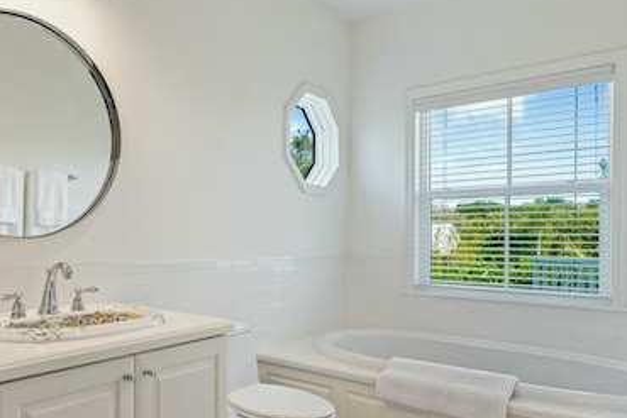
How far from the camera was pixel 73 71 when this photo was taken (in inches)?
69.4

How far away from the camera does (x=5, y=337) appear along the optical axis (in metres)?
1.15

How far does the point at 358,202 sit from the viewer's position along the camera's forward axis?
361 cm

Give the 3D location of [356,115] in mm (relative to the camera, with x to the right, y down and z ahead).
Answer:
(278, -662, 3651)

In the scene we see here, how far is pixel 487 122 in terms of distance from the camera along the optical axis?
330 centimetres

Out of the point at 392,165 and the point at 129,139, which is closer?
the point at 129,139

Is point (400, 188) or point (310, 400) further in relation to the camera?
point (400, 188)

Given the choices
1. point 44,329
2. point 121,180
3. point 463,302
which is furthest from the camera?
point 463,302

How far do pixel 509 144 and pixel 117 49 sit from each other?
2.36 metres

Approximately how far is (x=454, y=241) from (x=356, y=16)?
66.8 inches

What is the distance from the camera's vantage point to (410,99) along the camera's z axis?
3.47 m

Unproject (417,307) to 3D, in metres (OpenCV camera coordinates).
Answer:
(0.66, 0.66, 3.35)

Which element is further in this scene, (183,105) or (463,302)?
(463,302)

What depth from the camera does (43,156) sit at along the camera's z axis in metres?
1.66

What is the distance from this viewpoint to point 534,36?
10.3 ft

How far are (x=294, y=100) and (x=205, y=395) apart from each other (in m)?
1.99

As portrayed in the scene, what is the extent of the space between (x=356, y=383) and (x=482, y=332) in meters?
1.06

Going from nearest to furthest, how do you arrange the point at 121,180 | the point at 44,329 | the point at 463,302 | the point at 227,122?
the point at 44,329
the point at 121,180
the point at 227,122
the point at 463,302

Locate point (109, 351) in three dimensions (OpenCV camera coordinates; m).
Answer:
(-0.55, 0.38, 1.20)

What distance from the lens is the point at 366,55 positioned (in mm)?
3635

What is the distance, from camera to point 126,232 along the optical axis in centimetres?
194

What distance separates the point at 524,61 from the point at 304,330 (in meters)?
2.06

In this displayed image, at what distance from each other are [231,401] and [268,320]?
28.8 inches
